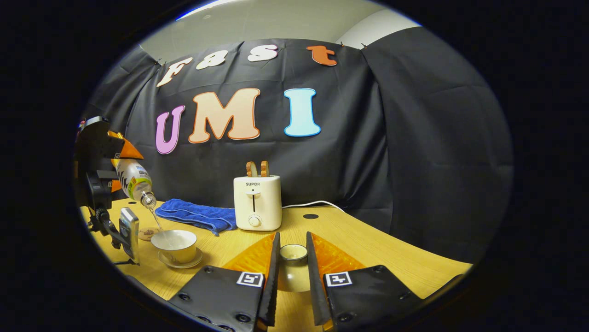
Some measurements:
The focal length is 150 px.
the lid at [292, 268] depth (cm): 9.8
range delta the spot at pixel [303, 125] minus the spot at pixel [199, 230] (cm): 37.7
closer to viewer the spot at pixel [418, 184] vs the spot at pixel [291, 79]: spot at pixel [418, 184]
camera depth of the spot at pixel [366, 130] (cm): 68.7
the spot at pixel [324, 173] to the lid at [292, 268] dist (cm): 62.4
